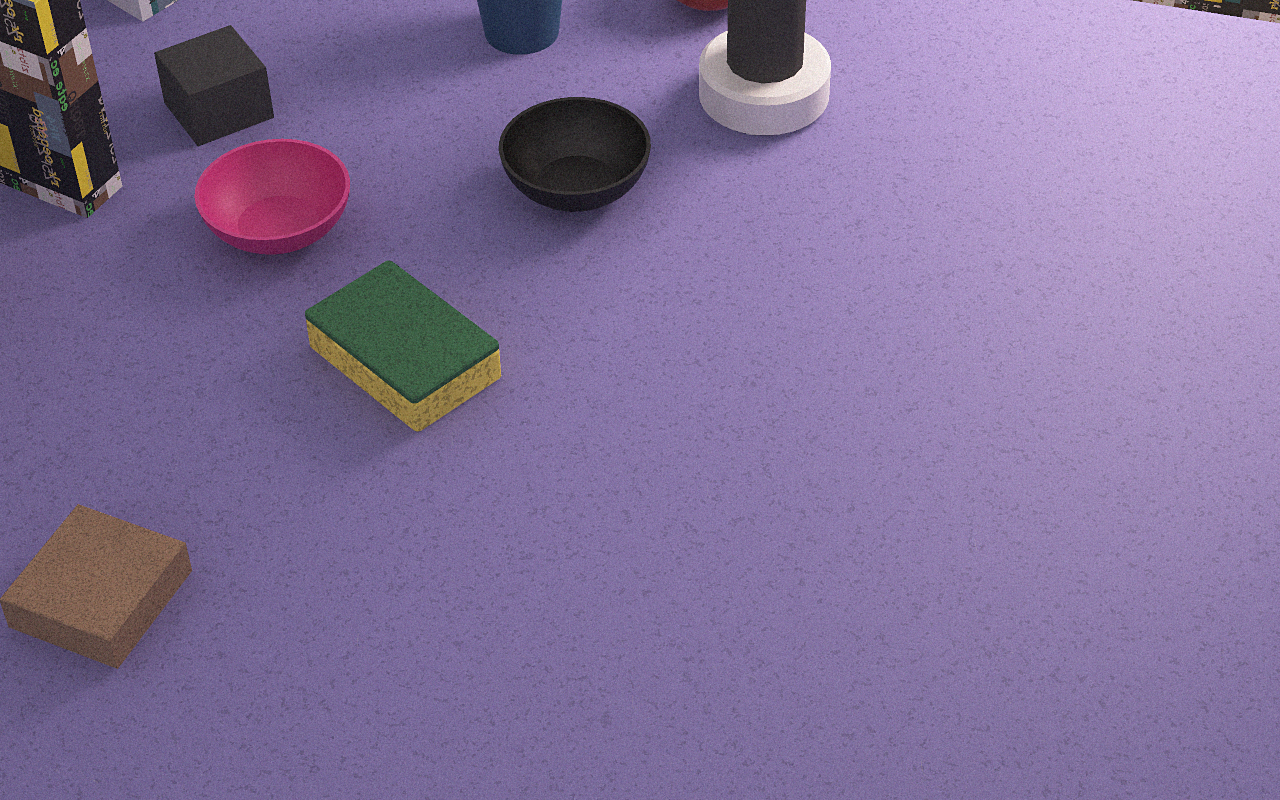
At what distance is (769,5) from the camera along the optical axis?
5.179 ft

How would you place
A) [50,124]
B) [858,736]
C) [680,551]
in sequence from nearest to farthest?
[858,736], [680,551], [50,124]

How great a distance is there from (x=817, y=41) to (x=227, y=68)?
0.42 meters

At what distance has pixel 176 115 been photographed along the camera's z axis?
1.66m

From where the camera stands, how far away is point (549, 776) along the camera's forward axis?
1.26 metres

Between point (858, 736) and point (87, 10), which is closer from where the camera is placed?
point (858, 736)

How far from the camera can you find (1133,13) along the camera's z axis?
1736 mm

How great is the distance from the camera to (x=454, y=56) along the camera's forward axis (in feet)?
5.61

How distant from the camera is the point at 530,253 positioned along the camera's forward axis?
61.31 inches

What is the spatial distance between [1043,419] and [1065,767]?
0.867 ft

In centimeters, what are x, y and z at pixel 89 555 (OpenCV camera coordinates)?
(-32.1, 9.1, 134.0)

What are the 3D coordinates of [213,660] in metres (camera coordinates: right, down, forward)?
(-0.245, 0.150, 1.319)

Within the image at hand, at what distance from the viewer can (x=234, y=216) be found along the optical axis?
5.179 ft

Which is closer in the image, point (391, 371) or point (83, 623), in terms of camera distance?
point (83, 623)

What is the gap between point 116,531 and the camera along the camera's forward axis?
4.437 feet

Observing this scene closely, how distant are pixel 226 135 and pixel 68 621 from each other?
1.529 feet

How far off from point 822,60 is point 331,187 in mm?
362
